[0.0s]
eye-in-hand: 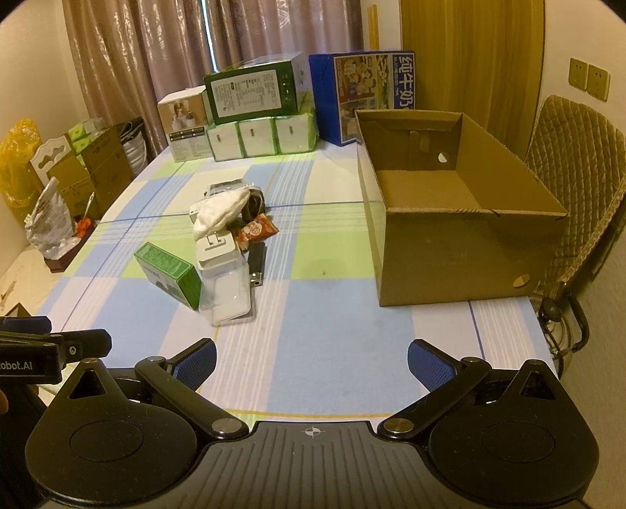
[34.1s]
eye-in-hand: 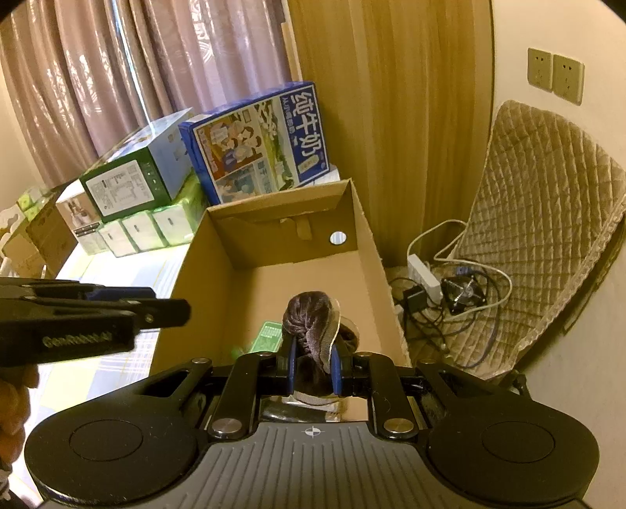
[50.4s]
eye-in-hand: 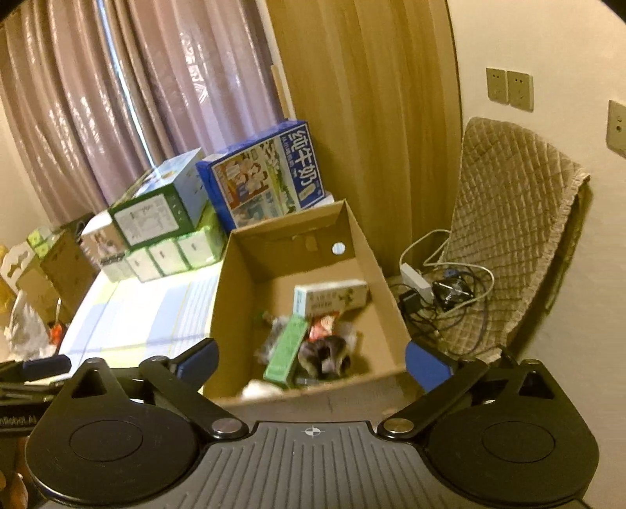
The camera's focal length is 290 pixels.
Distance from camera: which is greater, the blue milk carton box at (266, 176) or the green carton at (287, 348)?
The blue milk carton box

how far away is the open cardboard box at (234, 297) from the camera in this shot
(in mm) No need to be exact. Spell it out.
Four hundred forty-nine millimetres

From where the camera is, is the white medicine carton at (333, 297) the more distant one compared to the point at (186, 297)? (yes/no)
No

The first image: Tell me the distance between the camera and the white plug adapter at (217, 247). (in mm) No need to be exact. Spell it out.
Three hundred ninety-eight millimetres

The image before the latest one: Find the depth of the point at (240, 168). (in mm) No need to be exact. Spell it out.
Five hundred thirty-four millimetres

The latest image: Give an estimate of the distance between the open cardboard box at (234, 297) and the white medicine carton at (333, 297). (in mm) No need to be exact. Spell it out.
One hundred fifty-four millimetres

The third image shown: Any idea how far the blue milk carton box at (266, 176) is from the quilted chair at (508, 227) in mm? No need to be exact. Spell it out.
Six hundred two millimetres

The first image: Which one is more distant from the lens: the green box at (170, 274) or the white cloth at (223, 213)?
The white cloth

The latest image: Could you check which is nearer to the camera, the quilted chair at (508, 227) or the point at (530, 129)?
The point at (530, 129)

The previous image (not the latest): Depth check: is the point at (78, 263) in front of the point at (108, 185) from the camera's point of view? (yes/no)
No

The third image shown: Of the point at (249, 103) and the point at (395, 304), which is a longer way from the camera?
The point at (249, 103)

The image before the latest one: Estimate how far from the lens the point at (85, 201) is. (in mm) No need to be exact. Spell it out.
Five hundred twenty-one millimetres

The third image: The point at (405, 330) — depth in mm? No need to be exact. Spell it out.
Two hundred seventy-two millimetres

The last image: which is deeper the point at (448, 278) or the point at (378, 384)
The point at (448, 278)

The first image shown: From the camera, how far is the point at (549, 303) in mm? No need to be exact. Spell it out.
Four hundred thirteen millimetres

